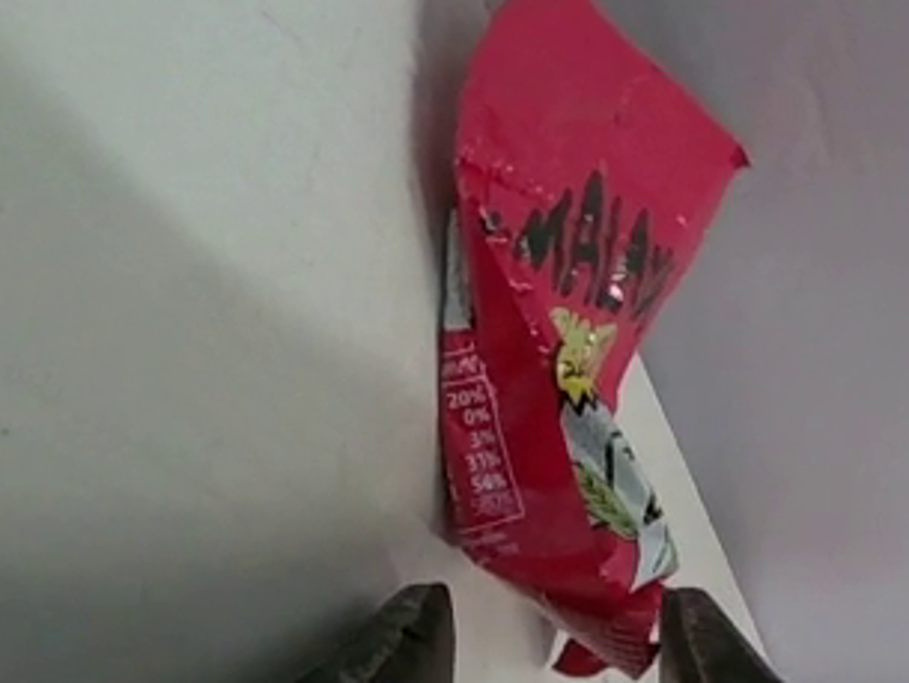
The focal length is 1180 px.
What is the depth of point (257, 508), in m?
0.12
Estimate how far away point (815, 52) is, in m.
0.18
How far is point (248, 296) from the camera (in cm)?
11.4
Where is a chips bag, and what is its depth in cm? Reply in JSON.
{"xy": [597, 168], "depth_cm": 16.3}
